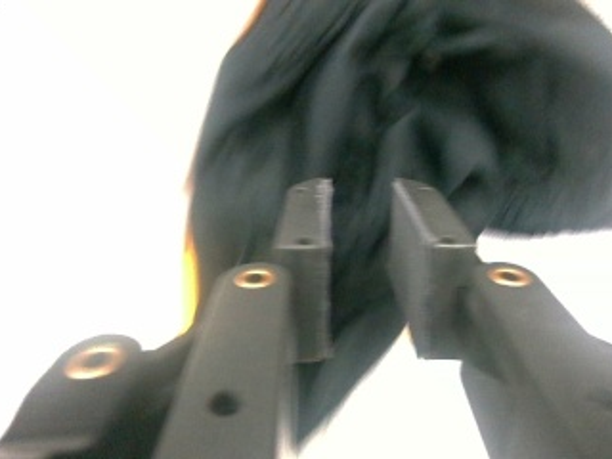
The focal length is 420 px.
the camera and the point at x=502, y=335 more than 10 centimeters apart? No.
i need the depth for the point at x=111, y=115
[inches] 10.3 inches.
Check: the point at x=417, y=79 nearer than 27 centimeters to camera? Yes.
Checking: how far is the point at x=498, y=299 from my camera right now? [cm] 6.6 centimeters.
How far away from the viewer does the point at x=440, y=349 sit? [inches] 3.1 inches.
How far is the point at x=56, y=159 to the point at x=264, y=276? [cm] 22.8 centimeters.
